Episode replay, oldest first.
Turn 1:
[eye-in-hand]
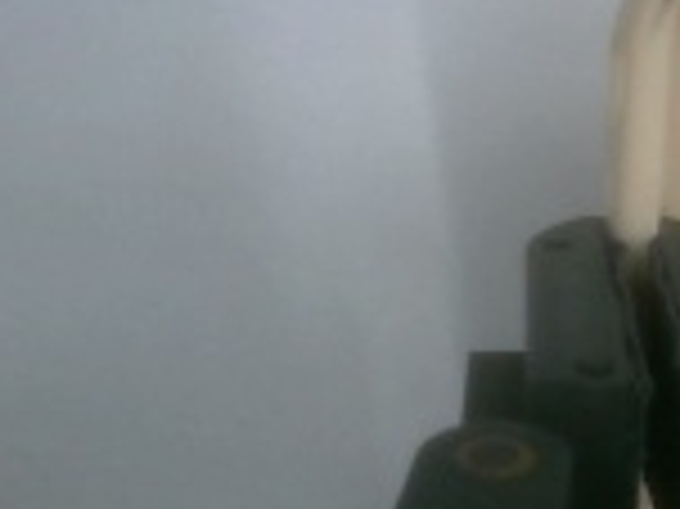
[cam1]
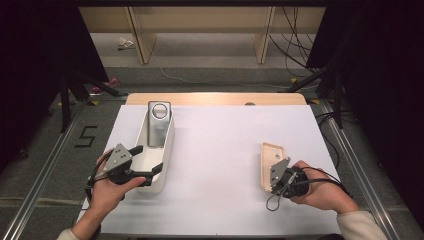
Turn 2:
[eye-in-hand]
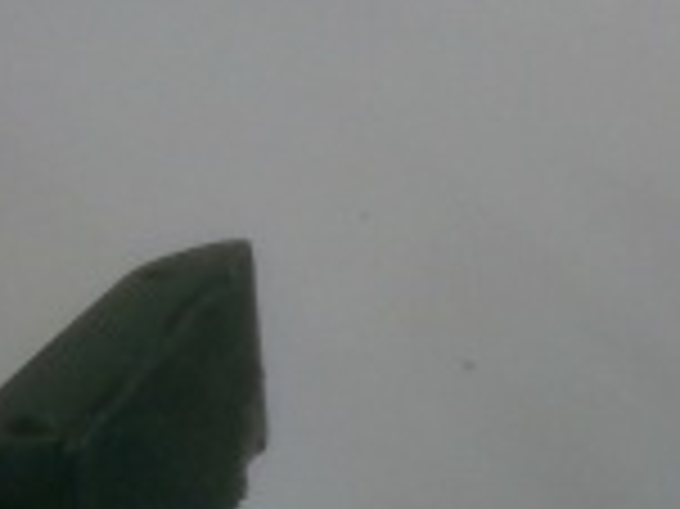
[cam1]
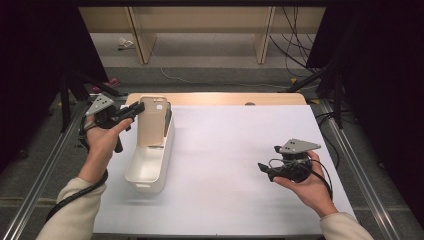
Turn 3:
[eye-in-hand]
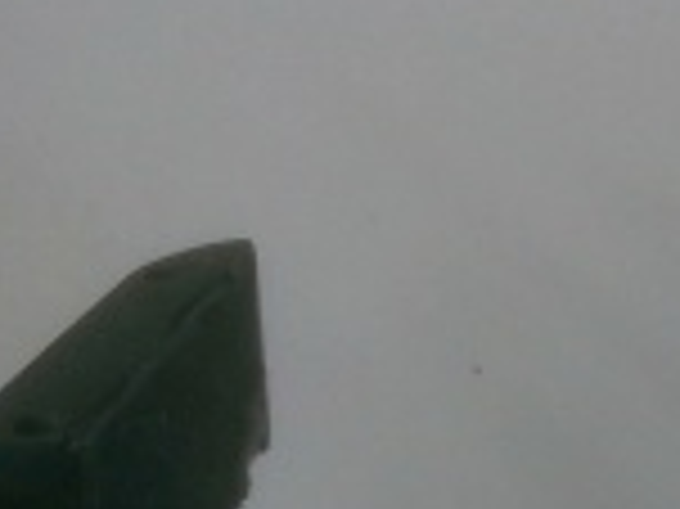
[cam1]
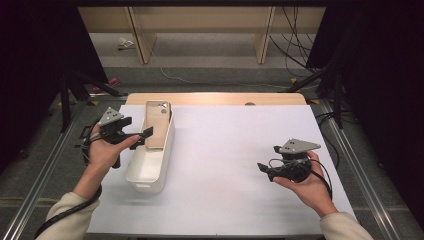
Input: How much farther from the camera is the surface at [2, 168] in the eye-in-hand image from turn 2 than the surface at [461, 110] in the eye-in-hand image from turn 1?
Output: 4.5 inches.
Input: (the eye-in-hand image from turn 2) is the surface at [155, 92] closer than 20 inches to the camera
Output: Yes.
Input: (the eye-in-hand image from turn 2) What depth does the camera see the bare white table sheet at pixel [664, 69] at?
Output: 9.8 inches.
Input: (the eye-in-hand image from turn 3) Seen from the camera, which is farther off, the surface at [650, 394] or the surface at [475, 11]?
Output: The surface at [475, 11].
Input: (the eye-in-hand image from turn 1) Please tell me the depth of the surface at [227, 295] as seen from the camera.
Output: 5.9 inches.
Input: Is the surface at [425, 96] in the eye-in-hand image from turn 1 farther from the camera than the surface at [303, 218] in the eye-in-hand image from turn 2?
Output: No.
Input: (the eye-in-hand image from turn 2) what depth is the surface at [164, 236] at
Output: 9.4 inches.
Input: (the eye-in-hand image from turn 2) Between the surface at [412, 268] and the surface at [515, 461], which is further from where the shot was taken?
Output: The surface at [412, 268].
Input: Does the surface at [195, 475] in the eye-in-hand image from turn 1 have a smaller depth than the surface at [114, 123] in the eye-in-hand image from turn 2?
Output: Yes.
